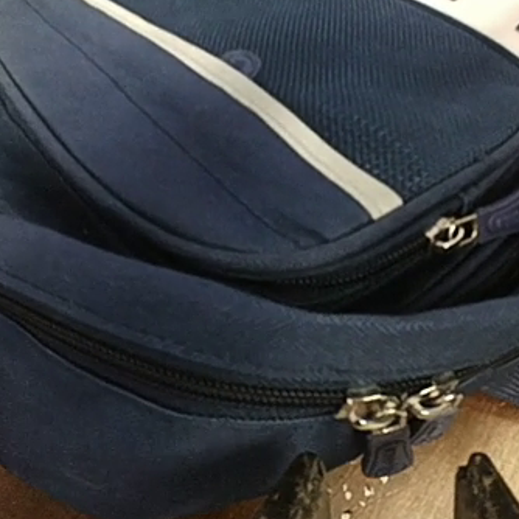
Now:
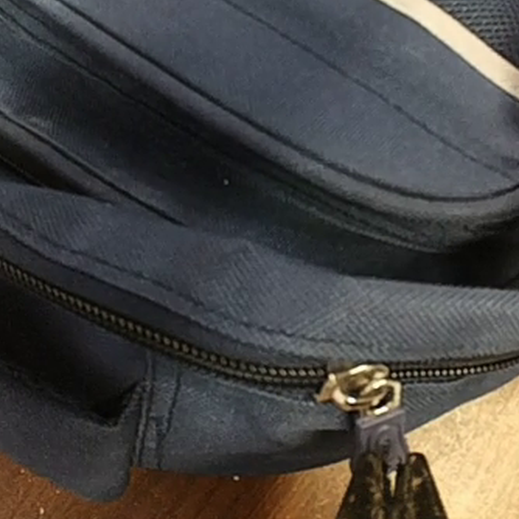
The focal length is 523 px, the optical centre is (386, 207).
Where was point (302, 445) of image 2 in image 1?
on the gripper
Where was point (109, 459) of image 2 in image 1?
on the gripper
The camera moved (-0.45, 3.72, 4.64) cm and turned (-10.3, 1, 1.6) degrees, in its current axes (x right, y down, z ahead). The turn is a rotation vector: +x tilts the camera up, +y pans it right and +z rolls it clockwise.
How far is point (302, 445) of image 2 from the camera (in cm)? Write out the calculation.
Same point in image 1: it moves with the camera, so can't triangulate
Depth by eye ≈ 10.3 cm
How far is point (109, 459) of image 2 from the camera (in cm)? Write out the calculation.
Same point in image 1: it moves with the camera, so can't triangulate
Depth by eye ≈ 9.9 cm
